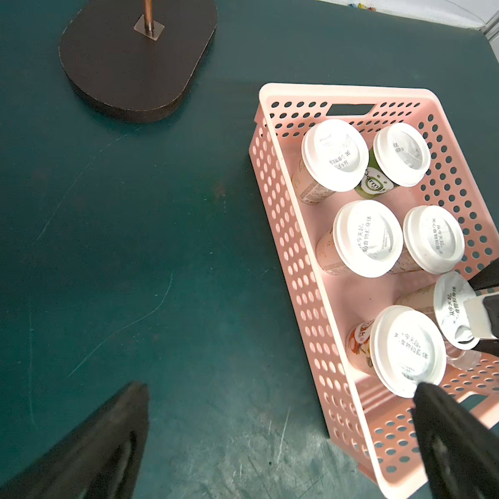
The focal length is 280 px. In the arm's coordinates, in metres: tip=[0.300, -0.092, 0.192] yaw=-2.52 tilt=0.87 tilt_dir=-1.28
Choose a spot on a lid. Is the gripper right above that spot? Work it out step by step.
Lid: pixel (401, 151)
Where the gripper would land: (210, 367)
Gap right in the image ≈ 0.184 m
Gap up in the image ≈ 0.211 m
Image right, in the arm's axes = (cos(yaw), sin(yaw)) = (cos(-2.52), sin(-2.52)) = (-0.813, -0.582)
Image up, in the arm's axes = (-sin(yaw), cos(yaw)) = (0.582, -0.813)
Move = gap right × image right + gap up × image up = 0.184 × (-0.813, -0.582) + 0.211 × (0.582, -0.813) = (-0.027, -0.279) m
Target = tip + move = (0.300, -0.092) + (-0.027, -0.279) = (0.273, -0.371) m
Distance to move = √((-0.027)² + (-0.279)²) = 0.280 m
Lined up (within 0.02 m)? 0.280 ≥ 0.02, so no
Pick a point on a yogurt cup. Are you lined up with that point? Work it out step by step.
Yogurt cup: pixel (334, 158)
Where the gripper would land: (210, 367)
Gap right in the image ≈ 0.098 m
Gap up in the image ≈ 0.183 m
Image right, in the arm's axes = (cos(yaw), sin(yaw)) = (cos(-2.52), sin(-2.52)) = (-0.813, -0.582)
Image up, in the arm's axes = (-sin(yaw), cos(yaw)) = (0.582, -0.813)
Move = gap right × image right + gap up × image up = 0.098 × (-0.813, -0.582) + 0.183 × (0.582, -0.813) = (0.027, -0.206) m
Target = tip + move = (0.300, -0.092) + (0.027, -0.206) = (0.327, -0.298) m
Distance to move = √(0.027² + (-0.206)²) = 0.208 m
Lined up (within 0.02 m)? 0.208 ≥ 0.02, so no
